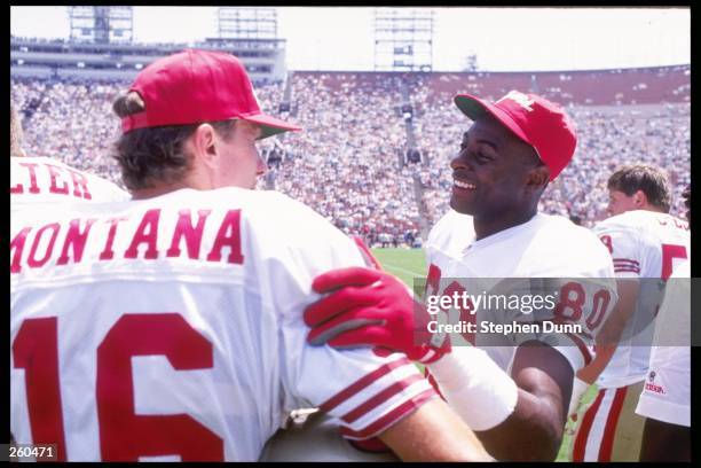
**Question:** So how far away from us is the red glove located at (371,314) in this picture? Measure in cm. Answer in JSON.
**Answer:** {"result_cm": 155.0}

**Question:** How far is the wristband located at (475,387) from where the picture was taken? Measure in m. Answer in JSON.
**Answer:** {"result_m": 1.677}

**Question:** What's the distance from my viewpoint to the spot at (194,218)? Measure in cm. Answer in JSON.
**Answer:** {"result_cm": 162.0}

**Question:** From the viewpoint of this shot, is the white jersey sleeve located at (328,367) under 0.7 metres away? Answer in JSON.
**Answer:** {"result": false}

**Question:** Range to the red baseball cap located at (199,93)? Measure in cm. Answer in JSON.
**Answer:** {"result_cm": 175.5}

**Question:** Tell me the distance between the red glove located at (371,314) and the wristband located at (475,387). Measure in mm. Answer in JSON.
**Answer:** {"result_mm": 227}

